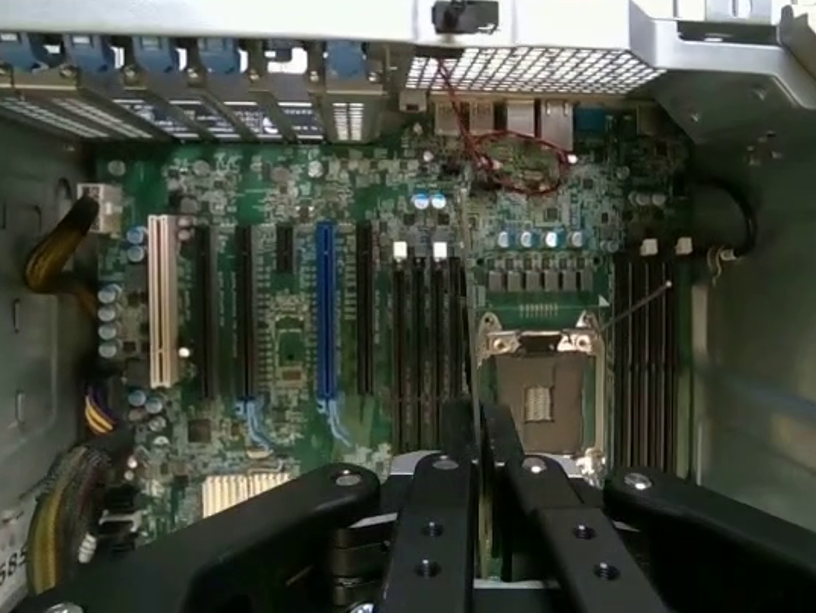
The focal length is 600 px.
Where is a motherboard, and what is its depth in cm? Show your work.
Pixel: (303, 297)
Edges: (99, 346), (612, 302)
Span in pixels = sqrt((612 - 99)^2 + (346 - 302)^2) = 515 px
Physical span: about 27.5 cm
Depth = focal length * physical span / span in pixels = 600 * 27.5 / 515 = 32.0 cm
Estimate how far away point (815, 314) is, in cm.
25.3
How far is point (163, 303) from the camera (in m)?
0.297
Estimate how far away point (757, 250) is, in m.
0.294
